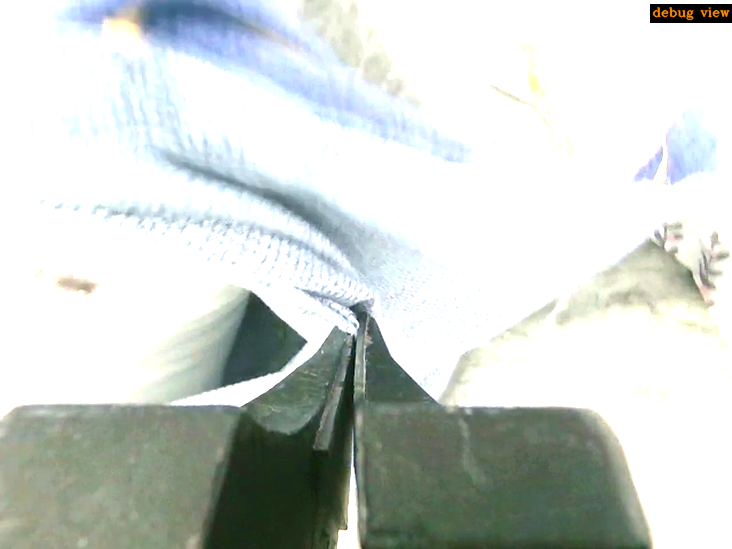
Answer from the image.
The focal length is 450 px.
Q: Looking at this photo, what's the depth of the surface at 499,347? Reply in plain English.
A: In this image, the depth of the surface at 499,347 is roughly 9.5 inches.
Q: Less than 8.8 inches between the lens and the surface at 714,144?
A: yes
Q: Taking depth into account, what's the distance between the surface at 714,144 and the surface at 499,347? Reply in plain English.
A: distance from the surface at 714,144 to the surface at 499,347 is roughly 5.4 inches
